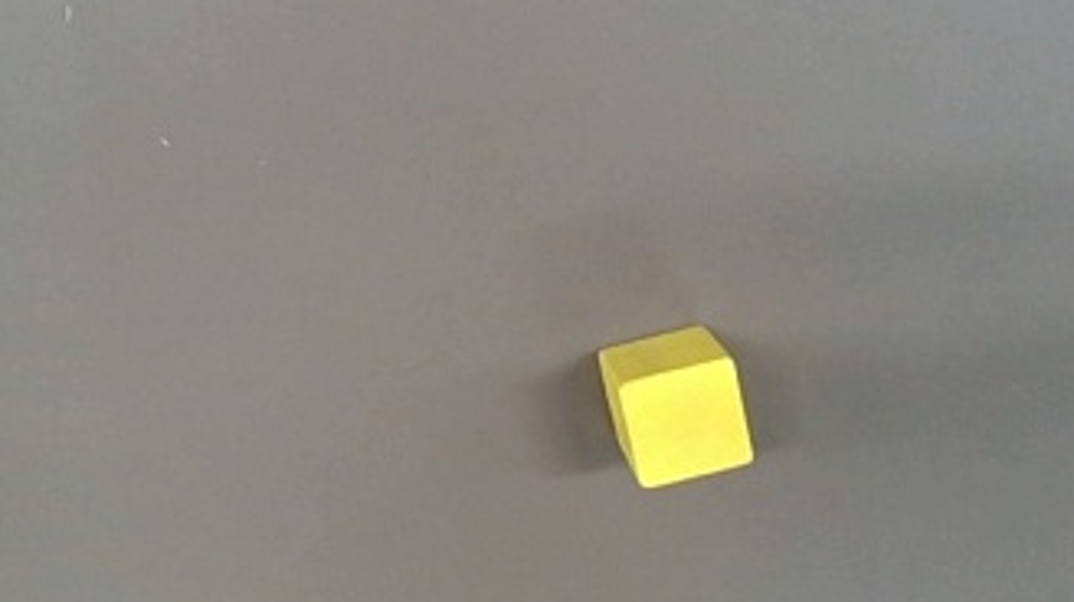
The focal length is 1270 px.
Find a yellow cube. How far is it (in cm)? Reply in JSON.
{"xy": [672, 390], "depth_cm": 52.4}
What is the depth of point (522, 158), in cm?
54.9
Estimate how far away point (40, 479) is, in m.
0.585
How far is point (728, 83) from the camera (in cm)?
54.0
